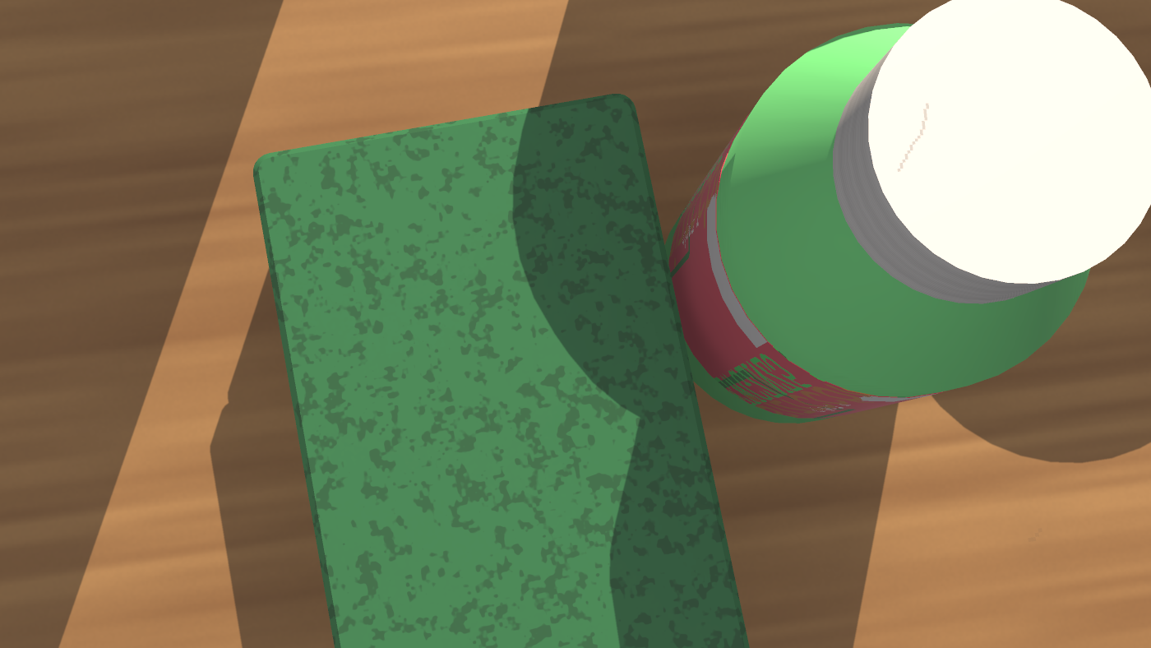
Prompt: Can you tell me which is farther away, the spot at pixel column 487, row 307 or the bottle at column 911, row 209?
Response: My answer is the spot at pixel column 487, row 307.

Prompt: Range to the spot at pixel column 279, row 366, in mm? Roughly is fine.
Response: Depth: 215 millimeters.

Prompt: What distance separates the spot at pixel column 400, row 227 from the camera, in mm? Roughly is fine.
Response: I'd estimate 187 millimeters.

Prompt: Distance of the bottle at column 911, row 209 relative to the spot at pixel column 599, row 391, in mm? Roughly is fine.
Response: 71 millimeters

Prompt: Please tell me the depth of the spot at pixel column 899, row 280 as seen from the camera. [mm] Roughly is fine.
Response: It's 137 millimeters away.

